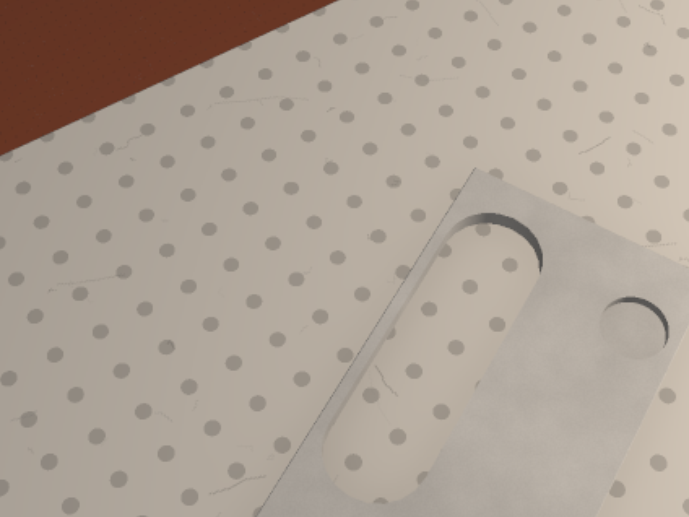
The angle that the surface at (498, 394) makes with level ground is 0°.
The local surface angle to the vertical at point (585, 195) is 90°.
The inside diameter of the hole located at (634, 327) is 0.03m.
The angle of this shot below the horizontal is 61°.
